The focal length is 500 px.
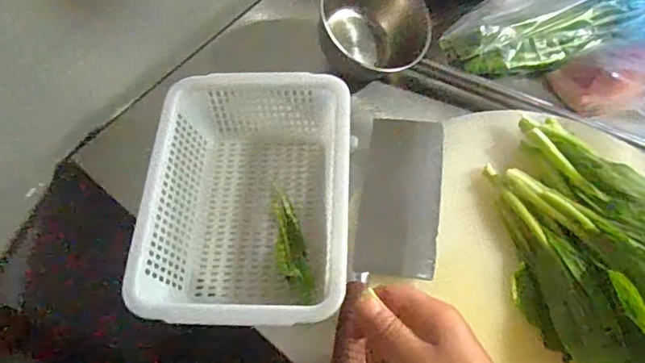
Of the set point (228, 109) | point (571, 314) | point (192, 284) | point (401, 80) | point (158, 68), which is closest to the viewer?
point (571, 314)

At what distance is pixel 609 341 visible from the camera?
0.464 meters

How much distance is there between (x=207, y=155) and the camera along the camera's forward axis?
671 millimetres

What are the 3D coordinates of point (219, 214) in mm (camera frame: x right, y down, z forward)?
(-131, 42, 640)

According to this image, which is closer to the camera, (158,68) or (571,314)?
(571,314)

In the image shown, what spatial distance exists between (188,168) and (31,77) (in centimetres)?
27.8

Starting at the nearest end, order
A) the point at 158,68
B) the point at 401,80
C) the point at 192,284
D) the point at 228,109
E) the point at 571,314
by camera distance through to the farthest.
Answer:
the point at 571,314 → the point at 192,284 → the point at 228,109 → the point at 401,80 → the point at 158,68

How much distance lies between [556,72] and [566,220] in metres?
0.281

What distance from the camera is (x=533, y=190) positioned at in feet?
1.746

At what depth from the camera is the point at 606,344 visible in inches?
18.31

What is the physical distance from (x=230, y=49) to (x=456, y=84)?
386 mm

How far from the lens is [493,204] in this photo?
0.555m

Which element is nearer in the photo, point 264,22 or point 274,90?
point 274,90

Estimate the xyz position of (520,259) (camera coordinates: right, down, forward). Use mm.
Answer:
(206, 81, 523)

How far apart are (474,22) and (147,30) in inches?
19.50

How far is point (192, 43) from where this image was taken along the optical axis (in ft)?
2.711

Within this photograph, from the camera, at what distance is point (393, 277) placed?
1.703 ft

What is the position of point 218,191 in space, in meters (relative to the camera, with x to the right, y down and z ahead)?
(-0.135, 0.013, 0.655)

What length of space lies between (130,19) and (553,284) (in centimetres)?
68.6

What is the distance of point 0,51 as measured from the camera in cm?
66.3

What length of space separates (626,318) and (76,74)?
75.7cm

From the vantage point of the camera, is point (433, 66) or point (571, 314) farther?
point (433, 66)

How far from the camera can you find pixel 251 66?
0.868 metres
